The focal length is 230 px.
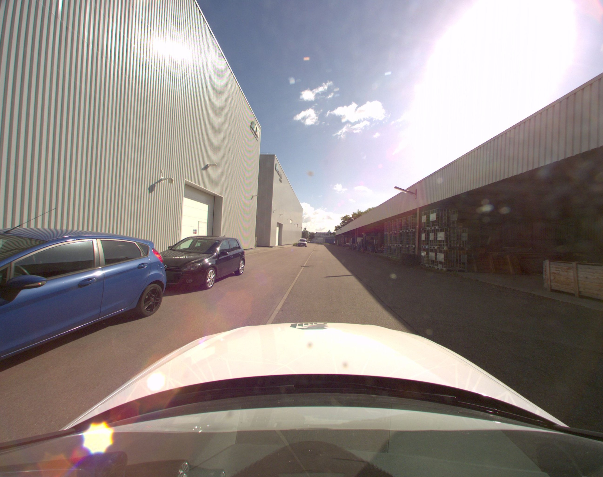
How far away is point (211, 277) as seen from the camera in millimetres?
6461

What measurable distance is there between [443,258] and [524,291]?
7.43 metres

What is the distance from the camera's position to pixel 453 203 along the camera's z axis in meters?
18.9

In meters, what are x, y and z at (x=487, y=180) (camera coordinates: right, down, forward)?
(7.29, -2.25, 9.06)

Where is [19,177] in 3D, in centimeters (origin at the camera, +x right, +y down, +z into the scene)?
(-729, -150, 575)

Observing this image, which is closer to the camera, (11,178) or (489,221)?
(11,178)

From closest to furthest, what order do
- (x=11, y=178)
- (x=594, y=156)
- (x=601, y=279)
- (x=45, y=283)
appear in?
(x=45, y=283) → (x=11, y=178) → (x=601, y=279) → (x=594, y=156)

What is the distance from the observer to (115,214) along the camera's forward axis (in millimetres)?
8425

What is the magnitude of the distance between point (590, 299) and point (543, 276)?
1.43 metres

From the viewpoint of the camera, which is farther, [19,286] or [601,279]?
[601,279]

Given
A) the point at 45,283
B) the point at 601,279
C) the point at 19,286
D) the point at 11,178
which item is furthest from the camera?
the point at 601,279

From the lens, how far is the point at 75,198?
7045 millimetres

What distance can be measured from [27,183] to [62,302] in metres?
5.88

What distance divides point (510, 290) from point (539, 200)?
44.7ft

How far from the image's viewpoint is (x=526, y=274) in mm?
11514

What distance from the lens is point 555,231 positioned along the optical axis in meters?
20.1

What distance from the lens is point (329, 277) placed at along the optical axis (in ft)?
30.2

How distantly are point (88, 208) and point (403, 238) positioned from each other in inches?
734

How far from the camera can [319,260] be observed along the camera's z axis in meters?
18.2

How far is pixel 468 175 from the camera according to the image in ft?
33.7

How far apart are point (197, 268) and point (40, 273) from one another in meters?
3.77

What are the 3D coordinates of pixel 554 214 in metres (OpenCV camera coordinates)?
(20.28, -1.84, 18.41)

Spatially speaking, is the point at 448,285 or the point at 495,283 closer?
the point at 448,285
